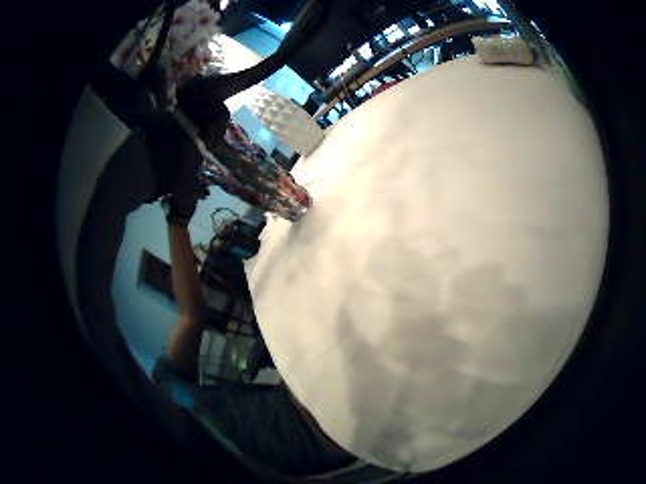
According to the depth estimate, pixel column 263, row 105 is 49 cm from the camera.
